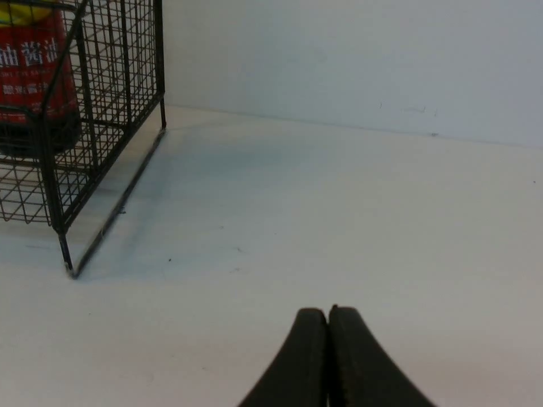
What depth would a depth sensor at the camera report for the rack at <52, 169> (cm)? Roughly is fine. 30 cm
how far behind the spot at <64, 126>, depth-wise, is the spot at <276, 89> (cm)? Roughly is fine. 19 cm
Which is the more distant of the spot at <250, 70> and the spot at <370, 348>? the spot at <250, 70>
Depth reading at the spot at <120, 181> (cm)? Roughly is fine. 44 cm
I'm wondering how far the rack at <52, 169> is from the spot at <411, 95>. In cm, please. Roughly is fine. 38 cm
